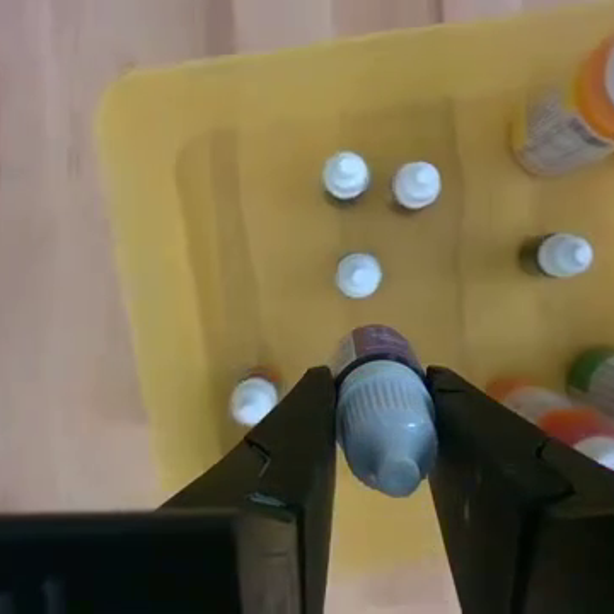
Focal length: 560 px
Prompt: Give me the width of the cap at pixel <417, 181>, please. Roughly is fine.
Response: The width of the cap at pixel <417, 181> is 2 centimeters.

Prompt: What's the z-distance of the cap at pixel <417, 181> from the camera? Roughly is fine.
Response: The cap at pixel <417, 181> sits 21 centimeters from the camera.

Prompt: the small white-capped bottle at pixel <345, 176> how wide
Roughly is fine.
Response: To fit around the small white-capped bottle at pixel <345, 176>, the fingers should spread 2 centimeters.

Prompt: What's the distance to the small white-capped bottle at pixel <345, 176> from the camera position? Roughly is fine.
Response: The small white-capped bottle at pixel <345, 176> is at a depth of 21 centimeters.

